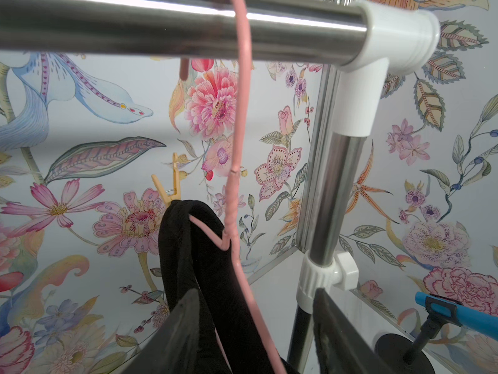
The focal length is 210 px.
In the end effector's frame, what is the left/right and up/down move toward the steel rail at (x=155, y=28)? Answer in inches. 1.3 inches left / 3.9 inches up
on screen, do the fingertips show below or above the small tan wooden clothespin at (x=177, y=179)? below
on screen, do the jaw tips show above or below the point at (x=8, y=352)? above
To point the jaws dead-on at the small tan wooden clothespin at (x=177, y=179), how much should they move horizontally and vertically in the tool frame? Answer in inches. 6.0 inches left / 3.5 inches down
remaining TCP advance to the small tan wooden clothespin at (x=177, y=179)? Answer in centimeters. 30.0 centimeters
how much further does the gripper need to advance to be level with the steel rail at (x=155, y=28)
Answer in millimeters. 17 millimeters
